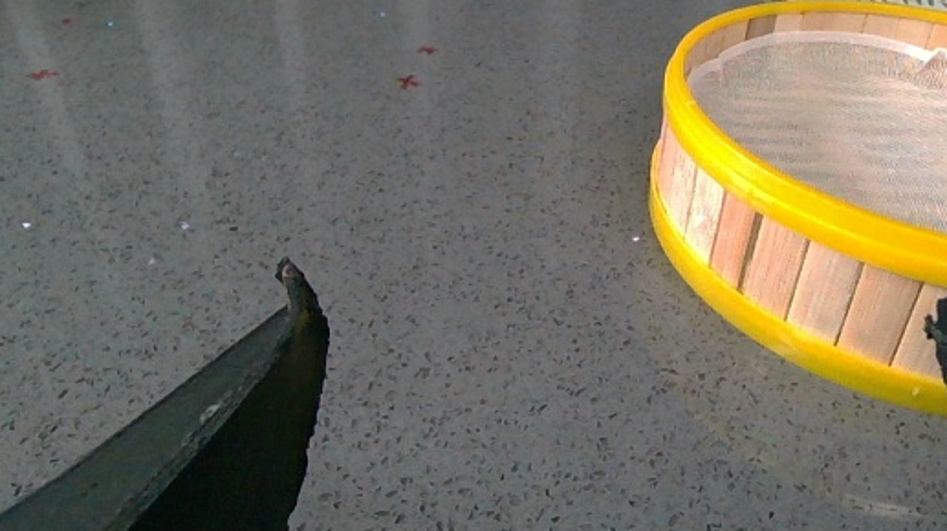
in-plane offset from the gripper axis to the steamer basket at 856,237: right by 0.083m; down by 0.062m
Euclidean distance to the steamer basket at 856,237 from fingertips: 0.149m
